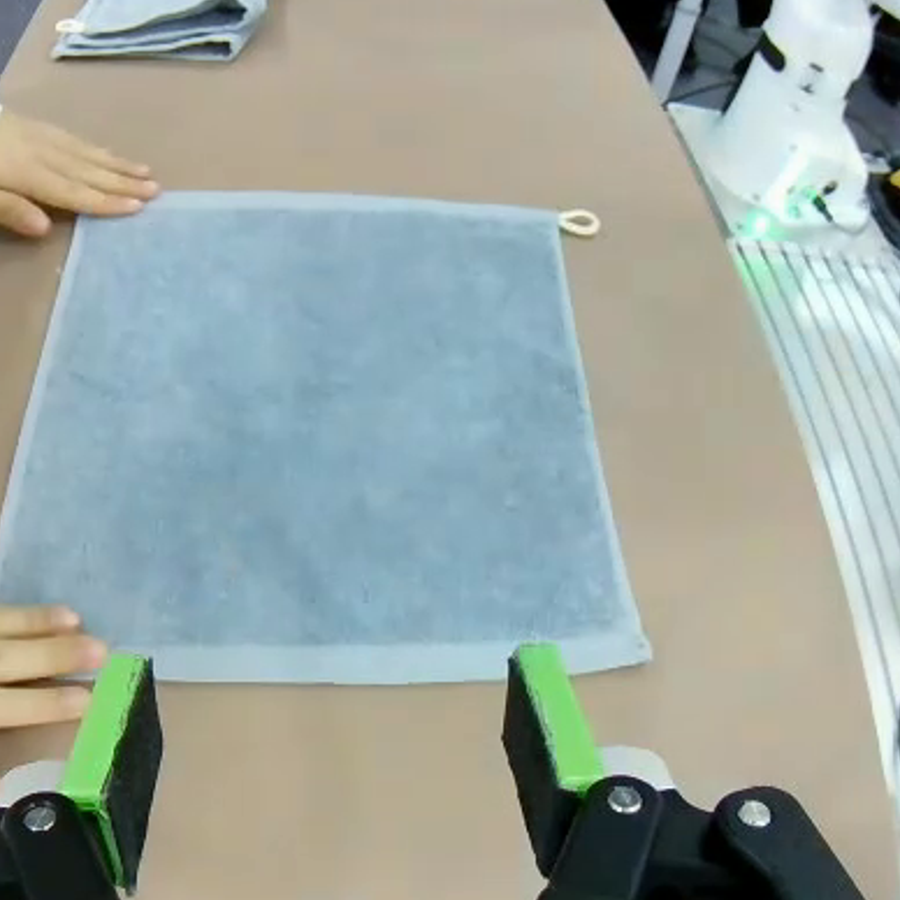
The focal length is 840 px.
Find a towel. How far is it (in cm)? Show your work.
Location: (305, 458)
Opposite edges: (22, 433), (595, 443)
Span in pixels = √((595 - 22)² + (443 - 433)²) = 573 px
True span ≈ 33.3 cm
Distance = focal length × true span / span in pixels = 840 × 33.3 / 573 = 48.8 cm
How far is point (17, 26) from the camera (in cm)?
224.9
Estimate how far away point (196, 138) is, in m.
0.615
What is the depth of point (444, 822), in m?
0.362
